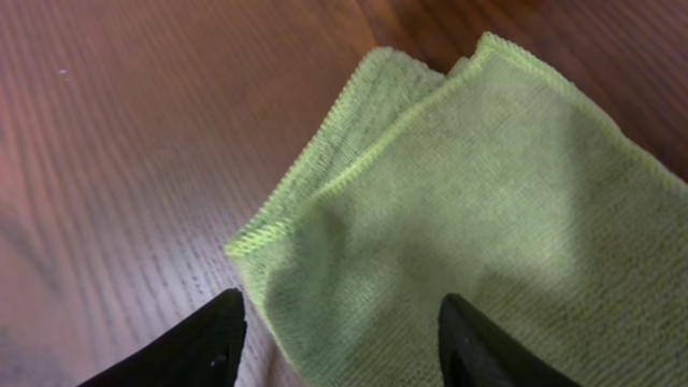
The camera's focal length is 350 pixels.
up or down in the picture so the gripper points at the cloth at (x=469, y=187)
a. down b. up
b
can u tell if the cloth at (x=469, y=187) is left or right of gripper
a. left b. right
b
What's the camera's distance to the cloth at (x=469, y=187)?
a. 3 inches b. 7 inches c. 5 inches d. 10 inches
c
